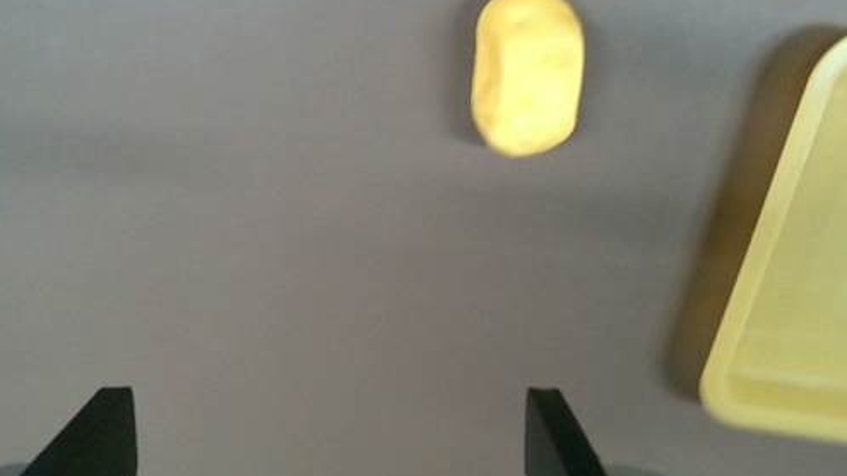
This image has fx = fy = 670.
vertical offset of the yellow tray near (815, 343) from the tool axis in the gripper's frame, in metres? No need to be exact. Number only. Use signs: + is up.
-0.07
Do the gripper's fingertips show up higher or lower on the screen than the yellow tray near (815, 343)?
lower
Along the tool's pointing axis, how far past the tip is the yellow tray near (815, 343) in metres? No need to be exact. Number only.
0.28
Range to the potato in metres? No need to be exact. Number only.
0.36
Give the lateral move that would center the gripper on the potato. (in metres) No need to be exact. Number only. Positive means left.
-0.10
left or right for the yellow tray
right
